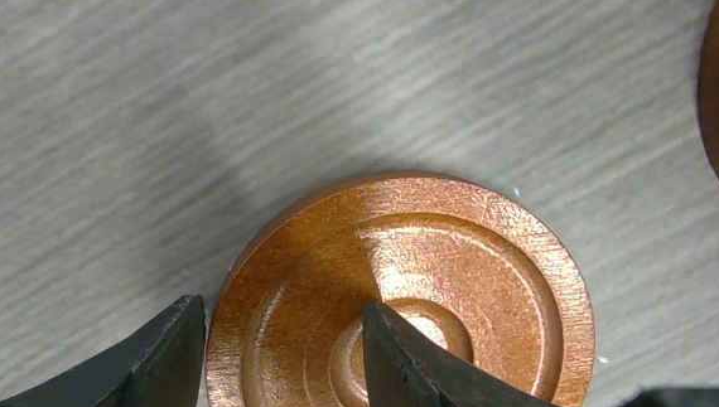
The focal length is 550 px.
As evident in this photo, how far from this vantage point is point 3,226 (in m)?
0.13

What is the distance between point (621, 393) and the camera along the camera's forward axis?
178 millimetres

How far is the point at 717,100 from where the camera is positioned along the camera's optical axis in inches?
6.14

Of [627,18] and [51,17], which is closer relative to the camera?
[51,17]

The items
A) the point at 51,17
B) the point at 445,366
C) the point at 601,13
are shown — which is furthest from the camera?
the point at 601,13

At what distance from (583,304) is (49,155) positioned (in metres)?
0.15

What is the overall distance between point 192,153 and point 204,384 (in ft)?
0.21

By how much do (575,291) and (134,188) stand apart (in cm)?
12.2

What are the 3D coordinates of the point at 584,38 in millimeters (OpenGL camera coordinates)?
(57, 42, -151)

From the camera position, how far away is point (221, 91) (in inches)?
5.41

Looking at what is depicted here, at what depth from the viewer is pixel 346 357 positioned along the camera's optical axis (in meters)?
0.15

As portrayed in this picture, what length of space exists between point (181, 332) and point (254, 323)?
0.109ft

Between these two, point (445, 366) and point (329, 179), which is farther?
point (329, 179)

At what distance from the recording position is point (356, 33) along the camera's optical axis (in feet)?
0.46

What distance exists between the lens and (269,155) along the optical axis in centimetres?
14.3

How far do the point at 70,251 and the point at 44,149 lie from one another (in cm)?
2.8

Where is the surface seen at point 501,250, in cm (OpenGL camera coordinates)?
(3.7, -1.3, -15.1)

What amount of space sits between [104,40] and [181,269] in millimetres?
62

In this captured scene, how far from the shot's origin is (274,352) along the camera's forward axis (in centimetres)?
14.5

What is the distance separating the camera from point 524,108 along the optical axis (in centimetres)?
15.2

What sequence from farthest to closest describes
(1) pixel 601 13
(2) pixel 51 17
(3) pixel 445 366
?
(1) pixel 601 13 → (2) pixel 51 17 → (3) pixel 445 366

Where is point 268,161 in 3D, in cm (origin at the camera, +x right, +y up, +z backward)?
(-2.4, 1.1, -14.3)

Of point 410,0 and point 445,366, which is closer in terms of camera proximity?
point 445,366
